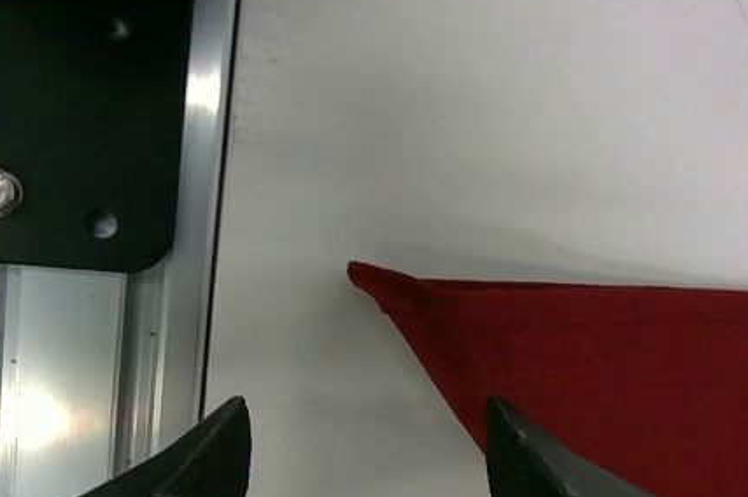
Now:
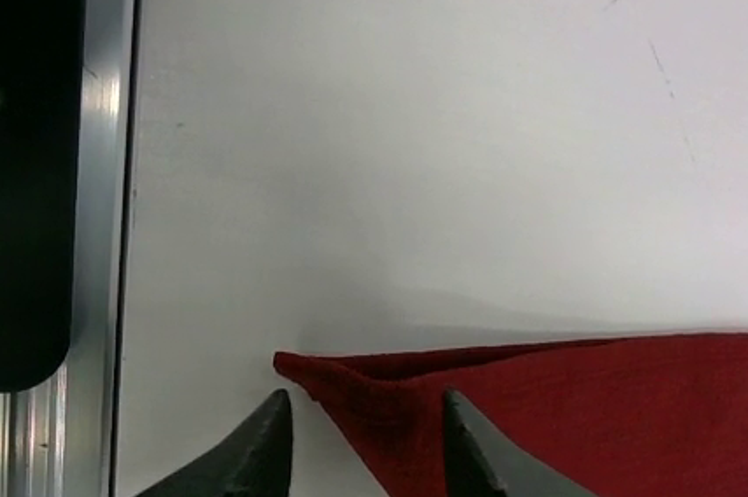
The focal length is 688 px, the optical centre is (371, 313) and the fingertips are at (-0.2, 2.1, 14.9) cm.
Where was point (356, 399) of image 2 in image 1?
[419, 305]
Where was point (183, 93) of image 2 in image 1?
[279, 34]
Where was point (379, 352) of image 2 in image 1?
[447, 277]
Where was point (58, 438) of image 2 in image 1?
[162, 329]
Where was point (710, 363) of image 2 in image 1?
out of view
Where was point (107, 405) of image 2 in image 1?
[204, 302]
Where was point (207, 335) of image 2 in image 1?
[290, 243]
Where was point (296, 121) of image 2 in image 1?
[379, 62]
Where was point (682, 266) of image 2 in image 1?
out of view
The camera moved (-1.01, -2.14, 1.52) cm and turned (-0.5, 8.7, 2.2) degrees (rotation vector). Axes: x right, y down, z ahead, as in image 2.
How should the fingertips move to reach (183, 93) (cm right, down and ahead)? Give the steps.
Same point in image 1: (279, 34)
Lens distortion: small
Corrected for the turn = (279, 34) rotated by (0.5, -8.7, -2.2) degrees = (158, 23)
Shift in y = 23 - 93 = -70 px
Pixels from centre = 23 - 313 = -290 px
Depth = (focal length * move down - pixels from centre * move ahead) / shift = (688 * (-2.14) - (-290) * 1.52) / (-70) = (-1472.32 - (-440.8)) / (-70) = -1031.52 / (-70) = 14.7 cm
Right of the camera = (x - centre x) * depth / focal length = (183 - 371) * 14.7 / 688 = -4.0 cm
Down from the camera = (y - centre y) * depth / focal length = (93 - 313) * 14.7 / 688 = -4.7 cm
From the fingertips = (right, down, depth) - fingertips = (-4.0, -4.7, 14.7) - (-0.2, 2.1, 14.9) = (-3.8, -6.8, -0.2) cm
Between the fingers? no
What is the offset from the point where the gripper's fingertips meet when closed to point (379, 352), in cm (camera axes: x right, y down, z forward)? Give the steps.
Same point in image 1: (447, 277)
Lens distortion: small
Corrected for the turn = (447, 277) rotated by (0.5, -8.7, -2.2) degrees = (341, 270)
Shift in y = 270 - 352 = -82 px
Pixels from centre = 270 - 313 = -43 px
Depth = (focal length * move down - pixels from centre * move ahead) / shift = (688 * (-2.14) - (-43) * 1.52) / (-82) = (-1472.32 - (-65.36)) / (-82) = -1406.96 / (-82) = 17.2 cm
Right of the camera = (x - centre x) * depth / focal length = (379 - 371) * 17.2 / 688 = 0.2 cm
Down from the camera = (y - centre y) * depth / focal length = (352 - 313) * 17.2 / 688 = 1.0 cm
From the fingertips = (right, down, depth) - fingertips = (0.2, 1.0, 17.2) - (-0.2, 2.1, 14.9) = (0.4, -1.1, 2.3) cm
Between the fingers? no
